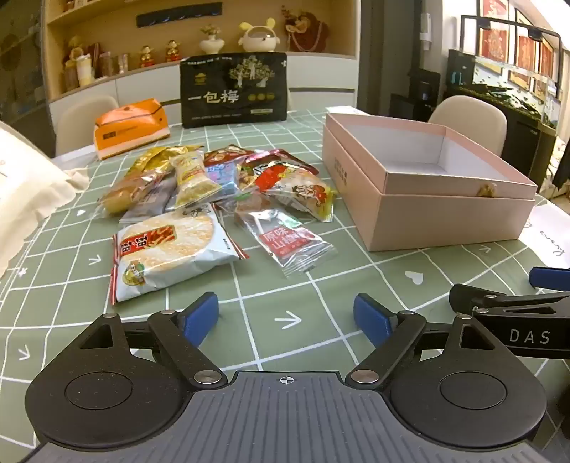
farther from camera (point (309, 82) vs point (420, 67)) - point (420, 67)
farther from camera (point (313, 24) vs point (285, 302)) - point (313, 24)
point (181, 290) distance to camera - 17.3 centimetres
point (466, 197) camera depth - 17.9 centimetres
